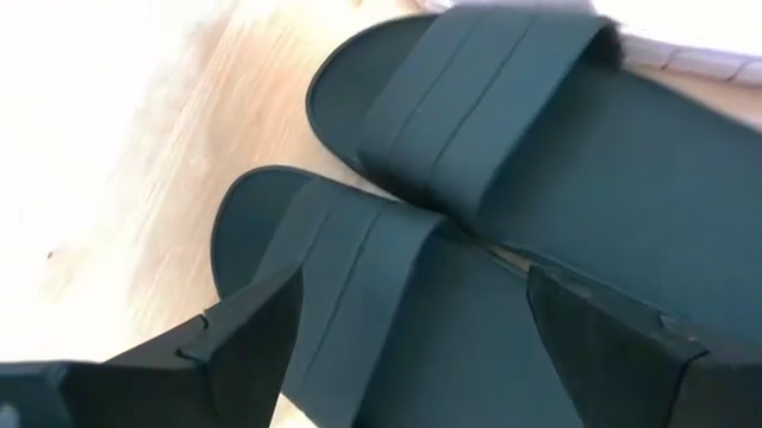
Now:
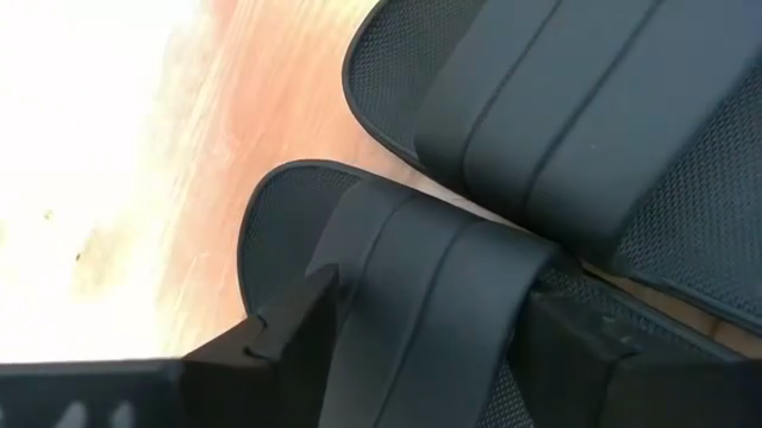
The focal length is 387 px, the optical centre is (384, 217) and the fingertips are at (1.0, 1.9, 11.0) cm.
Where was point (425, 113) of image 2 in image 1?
[366, 127]
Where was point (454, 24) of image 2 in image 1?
[390, 65]
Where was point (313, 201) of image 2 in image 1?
[274, 198]
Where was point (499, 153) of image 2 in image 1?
[412, 154]
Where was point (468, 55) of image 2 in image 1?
[395, 87]
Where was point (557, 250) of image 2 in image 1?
[444, 220]
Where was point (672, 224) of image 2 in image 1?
[520, 201]
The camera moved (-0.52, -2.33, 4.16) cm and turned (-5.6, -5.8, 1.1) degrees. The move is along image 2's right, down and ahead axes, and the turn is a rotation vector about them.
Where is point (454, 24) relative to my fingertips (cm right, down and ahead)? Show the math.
Match in image 1: (390, 65)
Lens distortion: small
With the camera's turn undone = (390, 65) rotated by (5.6, 5.8, -1.1) degrees = (427, 18)
Disparity in x = 427 - 454 = -27 px
Pixels from centre = 427 - 384 = 43 px
Depth = (focal length * move right - pixels from centre * move ahead) / disparity = (387 * (-0.52) - 43 * 4.16) / (-27) = (-201.24 - 178.88) / (-27) = -380.12 / (-27) = 14.1 cm
Right of the camera = (x - centre x) * depth / focal length = (454 - 384) * 14.1 / 387 = 2.6 cm
Down from the camera = (y - centre y) * depth / focal length = (24 - 217) * 14.1 / 387 = -7.0 cm
From the fingertips = (right, down, depth) - fingertips = (2.6, -7.0, 14.1) - (1.0, 1.9, 11.0) = (1.6, -8.9, 3.1) cm
Between the fingers? no
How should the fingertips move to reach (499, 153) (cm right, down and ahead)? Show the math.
Match in image 1: (412, 154)
Lens distortion: small
With the camera's turn undone = (412, 154) rotated by (5.6, 5.8, -1.1) degrees = (451, 112)
Disparity in x = 451 - 499 = -48 px
Pixels from centre = 451 - 384 = 67 px
Depth = (focal length * move right - pixels from centre * move ahead) / disparity = (387 * (-0.52) - 67 * 4.16) / (-48) = (-201.24 - 278.72) / (-48) = -479.96 / (-48) = 10.0 cm
Right of the camera = (x - centre x) * depth / focal length = (499 - 384) * 10.0 / 387 = 3.0 cm
Down from the camera = (y - centre y) * depth / focal length = (153 - 217) * 10.0 / 387 = -1.7 cm
From the fingertips = (right, down, depth) - fingertips = (3.0, -1.7, 10.0) - (1.0, 1.9, 11.0) = (2.0, -3.6, -1.0) cm
Between the fingers? no
